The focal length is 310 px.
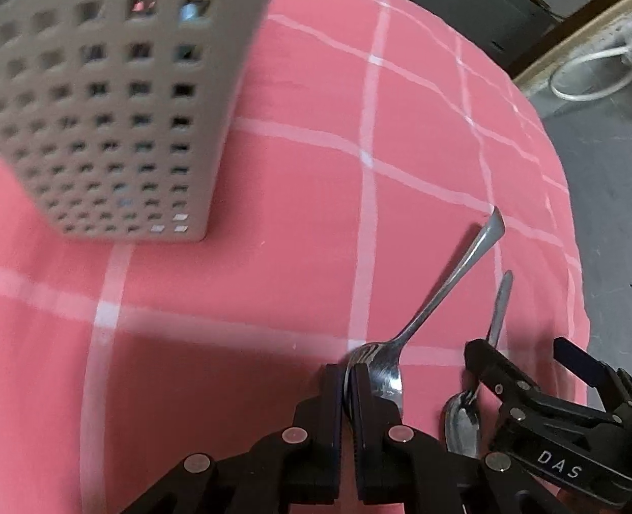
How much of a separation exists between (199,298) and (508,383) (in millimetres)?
142

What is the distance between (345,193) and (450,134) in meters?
0.119

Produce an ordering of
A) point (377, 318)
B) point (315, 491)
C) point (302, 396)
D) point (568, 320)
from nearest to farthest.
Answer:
point (315, 491) → point (302, 396) → point (377, 318) → point (568, 320)

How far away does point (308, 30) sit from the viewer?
0.185m

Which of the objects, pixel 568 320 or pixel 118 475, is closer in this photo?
pixel 118 475

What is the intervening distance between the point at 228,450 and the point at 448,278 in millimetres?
139

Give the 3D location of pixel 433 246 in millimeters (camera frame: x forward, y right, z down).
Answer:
(165, 64, -7)

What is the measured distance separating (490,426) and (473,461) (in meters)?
0.111

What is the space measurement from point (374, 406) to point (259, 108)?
5.93 inches

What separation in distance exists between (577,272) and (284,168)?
12.08 inches

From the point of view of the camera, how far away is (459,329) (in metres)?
0.155

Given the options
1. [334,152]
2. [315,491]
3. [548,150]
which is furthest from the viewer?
[548,150]

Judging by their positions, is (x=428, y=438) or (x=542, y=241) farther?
(x=542, y=241)

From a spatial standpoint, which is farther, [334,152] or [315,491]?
[334,152]

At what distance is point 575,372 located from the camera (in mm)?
160

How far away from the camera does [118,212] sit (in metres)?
0.087

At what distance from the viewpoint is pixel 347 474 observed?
109mm

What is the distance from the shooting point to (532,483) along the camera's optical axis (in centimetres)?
4.3

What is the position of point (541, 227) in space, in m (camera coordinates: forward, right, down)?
(0.224, 0.196, -0.032)

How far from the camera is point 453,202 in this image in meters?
0.184

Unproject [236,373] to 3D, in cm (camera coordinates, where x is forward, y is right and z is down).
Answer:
(10.9, -3.0, 4.2)

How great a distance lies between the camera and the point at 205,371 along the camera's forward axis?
105mm

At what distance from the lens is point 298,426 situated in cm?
7.6
